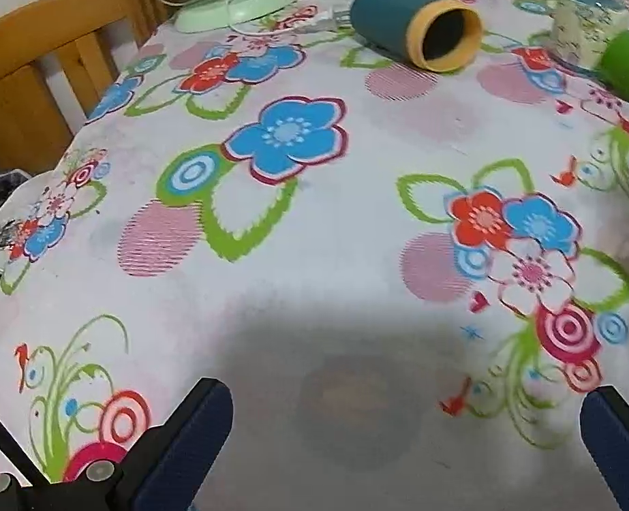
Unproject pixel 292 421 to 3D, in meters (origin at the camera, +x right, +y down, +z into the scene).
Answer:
(-0.011, 0.064, 0.155)

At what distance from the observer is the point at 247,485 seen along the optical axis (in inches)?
5.56

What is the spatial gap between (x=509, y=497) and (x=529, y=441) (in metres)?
0.023

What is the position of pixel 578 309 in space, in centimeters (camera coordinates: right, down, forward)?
(11.4, 2.4, 15.6)

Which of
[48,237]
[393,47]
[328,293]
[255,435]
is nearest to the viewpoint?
[255,435]

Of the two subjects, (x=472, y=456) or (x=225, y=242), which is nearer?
(x=472, y=456)

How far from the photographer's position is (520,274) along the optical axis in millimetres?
173

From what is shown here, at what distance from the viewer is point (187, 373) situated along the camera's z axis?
0.577 ft

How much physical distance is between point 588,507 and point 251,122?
29.8 centimetres

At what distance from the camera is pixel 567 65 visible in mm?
284

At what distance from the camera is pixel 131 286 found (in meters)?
0.214

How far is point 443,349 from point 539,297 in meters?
0.051

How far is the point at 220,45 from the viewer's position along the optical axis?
0.402m

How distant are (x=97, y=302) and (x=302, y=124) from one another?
17.2cm

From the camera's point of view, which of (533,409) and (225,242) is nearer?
(533,409)

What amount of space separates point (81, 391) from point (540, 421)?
0.684 feet

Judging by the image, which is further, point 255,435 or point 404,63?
point 404,63

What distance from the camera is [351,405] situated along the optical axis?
15.4 cm

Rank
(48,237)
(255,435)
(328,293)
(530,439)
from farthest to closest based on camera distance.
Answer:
(48,237), (328,293), (255,435), (530,439)

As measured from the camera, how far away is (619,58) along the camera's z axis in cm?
22.8

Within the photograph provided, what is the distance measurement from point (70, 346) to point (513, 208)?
9.78 inches

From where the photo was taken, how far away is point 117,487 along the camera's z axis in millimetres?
69

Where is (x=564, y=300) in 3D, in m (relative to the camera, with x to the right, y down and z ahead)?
(0.109, 0.020, 0.161)
